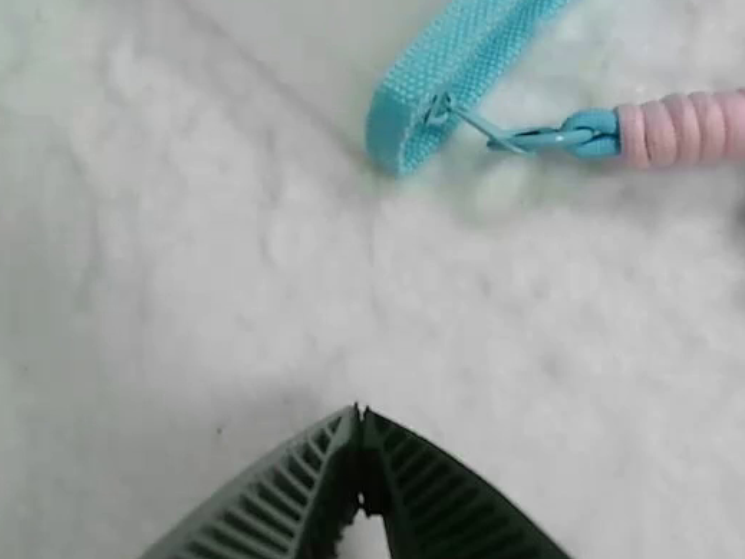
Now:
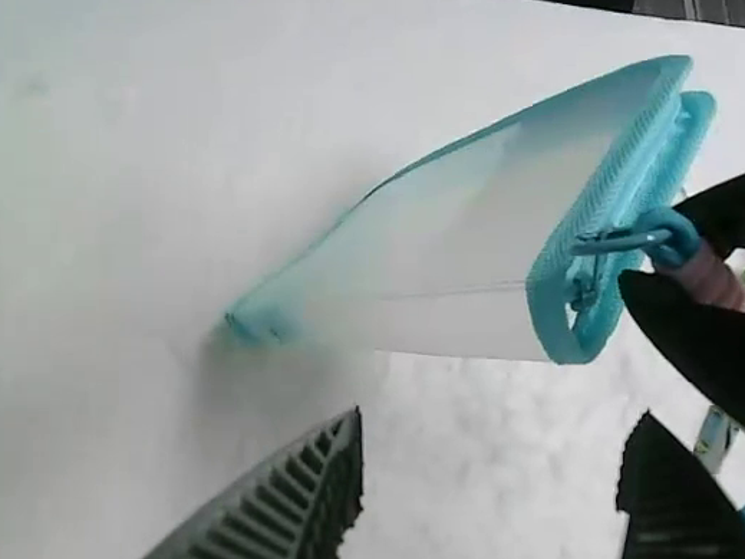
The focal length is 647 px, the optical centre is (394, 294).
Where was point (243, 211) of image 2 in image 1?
out of view
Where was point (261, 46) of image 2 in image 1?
out of view
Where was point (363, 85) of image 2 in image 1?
out of view
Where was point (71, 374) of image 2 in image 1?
out of view
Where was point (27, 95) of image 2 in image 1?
out of view
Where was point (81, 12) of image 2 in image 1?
out of view
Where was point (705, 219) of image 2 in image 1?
moved
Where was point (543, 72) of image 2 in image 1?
out of view
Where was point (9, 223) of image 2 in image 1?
out of view
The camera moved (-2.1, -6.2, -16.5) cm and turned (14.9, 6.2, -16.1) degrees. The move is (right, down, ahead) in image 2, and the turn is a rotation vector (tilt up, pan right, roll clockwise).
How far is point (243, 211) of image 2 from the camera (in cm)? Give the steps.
In image 1: out of view, so can't triangulate
Estimated depth: about 36.8 cm
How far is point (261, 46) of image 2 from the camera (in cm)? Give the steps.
In image 1: out of view, so can't triangulate
Estimated depth: about 42.1 cm
